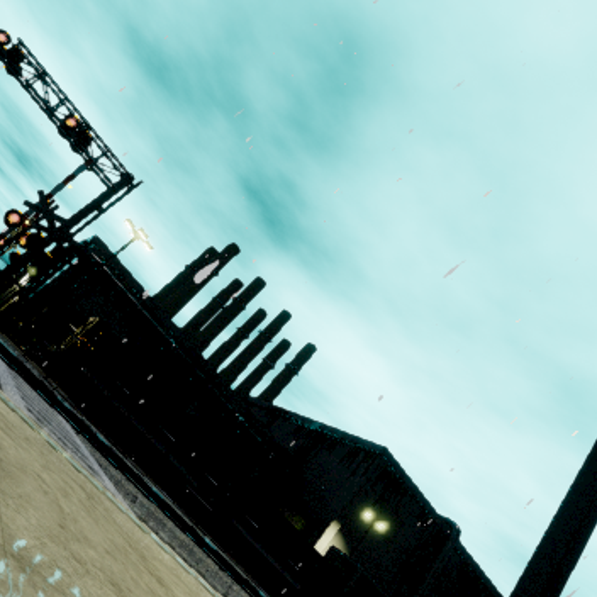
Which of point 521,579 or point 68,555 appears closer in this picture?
point 68,555

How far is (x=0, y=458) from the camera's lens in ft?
7.57

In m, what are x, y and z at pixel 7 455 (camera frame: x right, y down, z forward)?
(-1.35, 0.72, 2.49)

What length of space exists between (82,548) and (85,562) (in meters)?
0.16

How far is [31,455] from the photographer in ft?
10.0

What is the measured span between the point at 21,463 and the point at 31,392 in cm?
1152

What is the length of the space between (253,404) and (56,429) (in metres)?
64.0

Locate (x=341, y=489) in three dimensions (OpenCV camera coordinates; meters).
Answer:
(3.91, 17.70, 51.23)

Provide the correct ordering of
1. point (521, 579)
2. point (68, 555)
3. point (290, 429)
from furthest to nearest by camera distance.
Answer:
1. point (290, 429)
2. point (521, 579)
3. point (68, 555)

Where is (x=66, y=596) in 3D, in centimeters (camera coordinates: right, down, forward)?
(-65, 84, 153)

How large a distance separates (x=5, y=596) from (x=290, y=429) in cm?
6440

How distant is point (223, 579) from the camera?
13.8 meters

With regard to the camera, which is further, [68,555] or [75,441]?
[75,441]

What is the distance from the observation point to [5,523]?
1.62m

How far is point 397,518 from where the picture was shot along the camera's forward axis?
173ft

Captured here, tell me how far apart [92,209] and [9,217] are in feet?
12.8

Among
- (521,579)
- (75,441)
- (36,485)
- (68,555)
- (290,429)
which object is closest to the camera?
(68,555)

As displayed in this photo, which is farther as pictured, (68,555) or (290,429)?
(290,429)

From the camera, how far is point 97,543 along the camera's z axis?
2526mm

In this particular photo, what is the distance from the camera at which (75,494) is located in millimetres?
3205

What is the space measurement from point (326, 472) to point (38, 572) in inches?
2182

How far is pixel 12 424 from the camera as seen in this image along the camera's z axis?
3445 millimetres

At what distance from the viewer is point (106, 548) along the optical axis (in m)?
2.59
